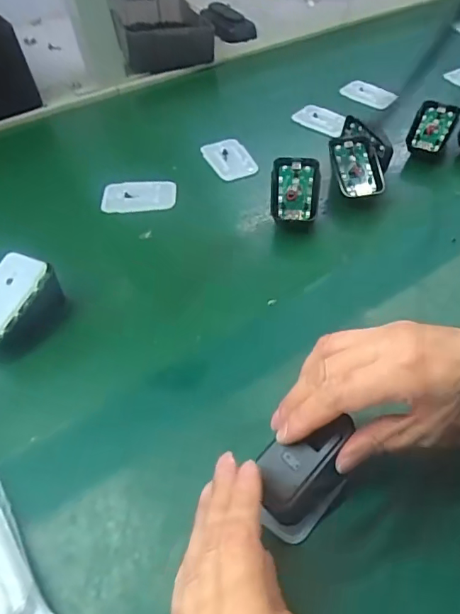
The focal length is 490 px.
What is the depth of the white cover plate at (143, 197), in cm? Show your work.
Edges: (101, 199), (176, 195)
Physical size ≈ 7.4 cm
Size in pixels = √((176 - 101)² + (199 - 195)²) = 75 px
Distance = focal length × physical size / size in pixels = 490 × 7.4 / 75 = 48.3 cm
